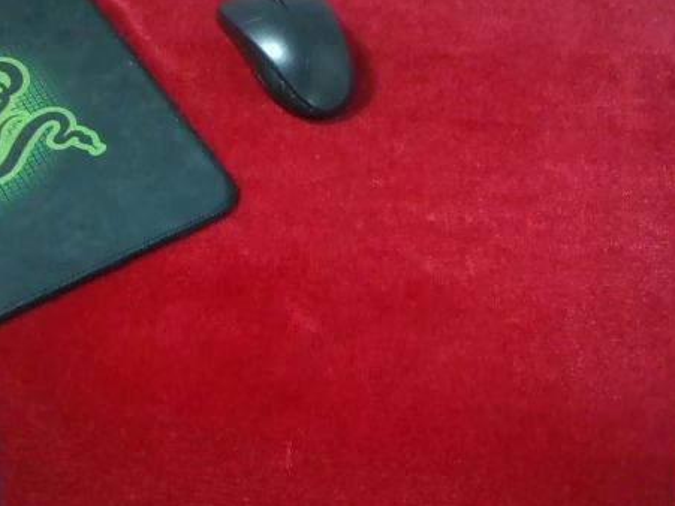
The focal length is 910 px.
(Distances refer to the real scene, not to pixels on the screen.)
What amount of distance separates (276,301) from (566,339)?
135 millimetres

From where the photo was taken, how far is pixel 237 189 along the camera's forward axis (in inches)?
18.65

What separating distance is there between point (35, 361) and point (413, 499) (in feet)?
0.59

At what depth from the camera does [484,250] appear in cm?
45.2

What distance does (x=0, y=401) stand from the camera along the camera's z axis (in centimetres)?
40.1

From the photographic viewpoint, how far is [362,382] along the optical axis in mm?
407

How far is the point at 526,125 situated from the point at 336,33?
117 millimetres

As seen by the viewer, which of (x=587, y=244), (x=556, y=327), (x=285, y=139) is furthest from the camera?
(x=285, y=139)

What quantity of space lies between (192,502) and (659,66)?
14.11 inches

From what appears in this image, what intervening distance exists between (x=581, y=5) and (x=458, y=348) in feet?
0.87

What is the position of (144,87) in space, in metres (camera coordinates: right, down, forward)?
(-0.111, -0.095, 0.517)

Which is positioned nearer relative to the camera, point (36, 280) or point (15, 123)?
point (36, 280)

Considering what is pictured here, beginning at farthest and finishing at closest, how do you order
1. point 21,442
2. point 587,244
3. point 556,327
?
1. point 587,244
2. point 556,327
3. point 21,442

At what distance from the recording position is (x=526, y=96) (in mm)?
517

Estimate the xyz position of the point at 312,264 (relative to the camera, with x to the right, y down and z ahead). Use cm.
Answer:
(-1.2, 0.6, 44.6)

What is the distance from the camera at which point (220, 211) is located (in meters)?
0.46

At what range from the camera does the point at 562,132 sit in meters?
0.50

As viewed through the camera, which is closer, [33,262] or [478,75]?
[33,262]

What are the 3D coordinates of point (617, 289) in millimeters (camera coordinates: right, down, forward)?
(132, 17, 438)

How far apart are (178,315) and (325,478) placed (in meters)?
0.10

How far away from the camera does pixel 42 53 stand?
535mm

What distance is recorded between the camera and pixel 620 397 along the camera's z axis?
40.5 centimetres

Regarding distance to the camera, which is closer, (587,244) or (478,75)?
(587,244)
